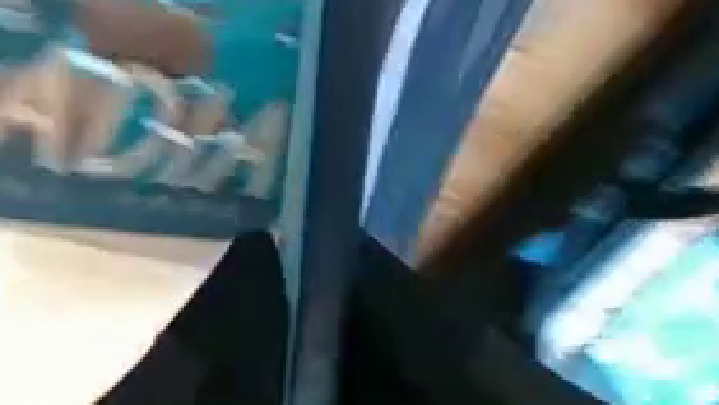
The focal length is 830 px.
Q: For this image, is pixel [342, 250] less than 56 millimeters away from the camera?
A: No.
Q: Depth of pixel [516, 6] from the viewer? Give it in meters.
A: 0.215 meters.
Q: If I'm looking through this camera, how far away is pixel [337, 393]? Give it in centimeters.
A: 9.0 centimeters.
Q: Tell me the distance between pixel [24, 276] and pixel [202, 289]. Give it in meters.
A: 0.137 meters.
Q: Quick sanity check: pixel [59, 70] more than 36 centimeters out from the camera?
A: No.
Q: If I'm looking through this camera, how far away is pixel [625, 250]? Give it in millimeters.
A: 293 millimeters.
